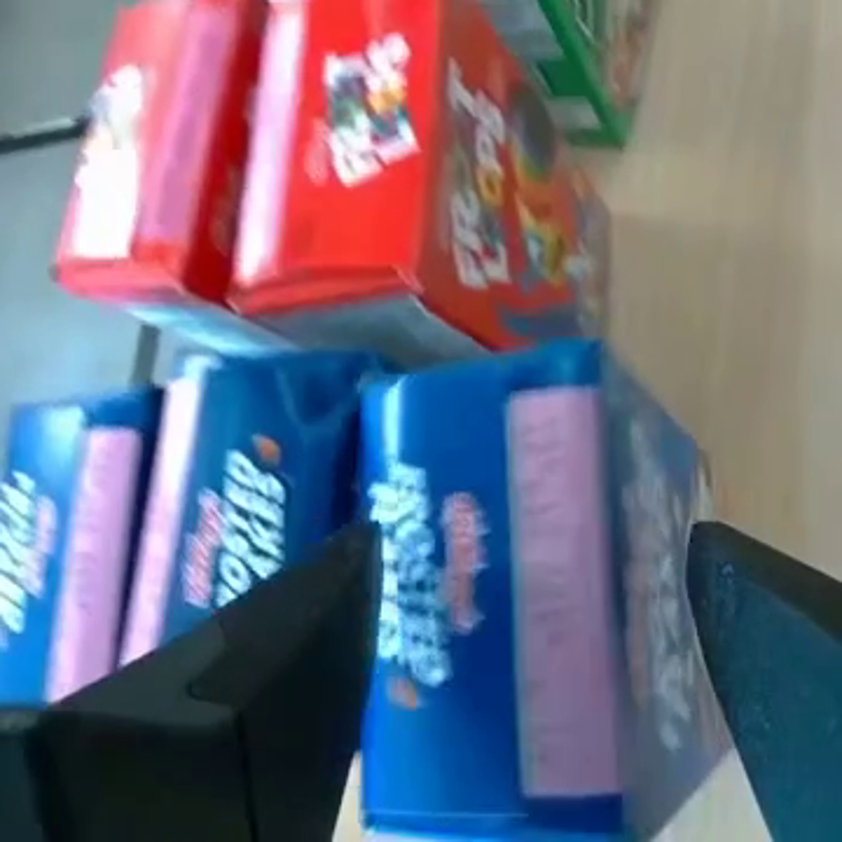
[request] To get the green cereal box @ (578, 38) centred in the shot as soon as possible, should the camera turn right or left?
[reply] right
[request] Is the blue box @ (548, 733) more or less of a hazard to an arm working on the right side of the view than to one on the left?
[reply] more
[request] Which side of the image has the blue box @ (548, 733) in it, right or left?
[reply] right
